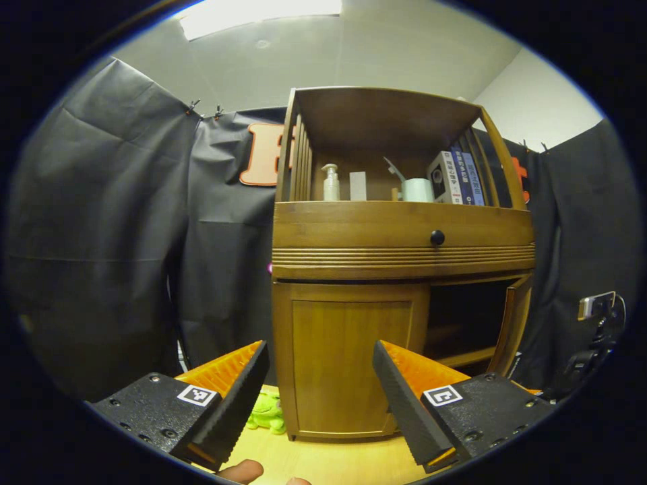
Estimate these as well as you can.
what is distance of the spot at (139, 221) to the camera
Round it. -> About 42 centimeters
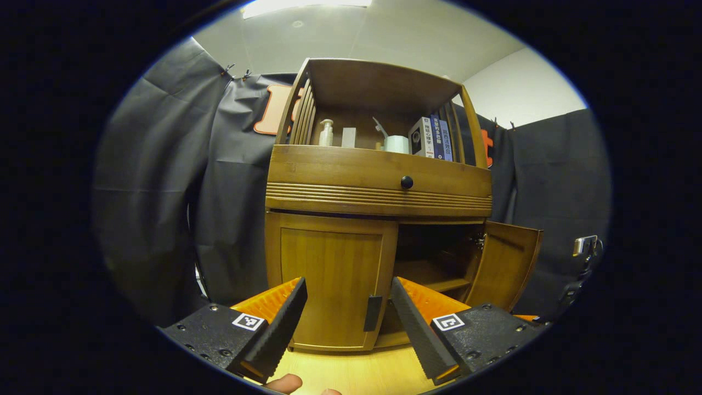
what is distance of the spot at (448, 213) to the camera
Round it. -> About 34 centimeters
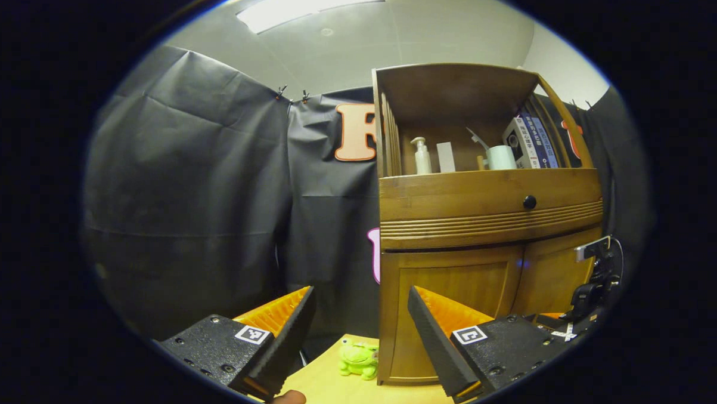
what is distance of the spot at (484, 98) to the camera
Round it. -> About 47 centimeters
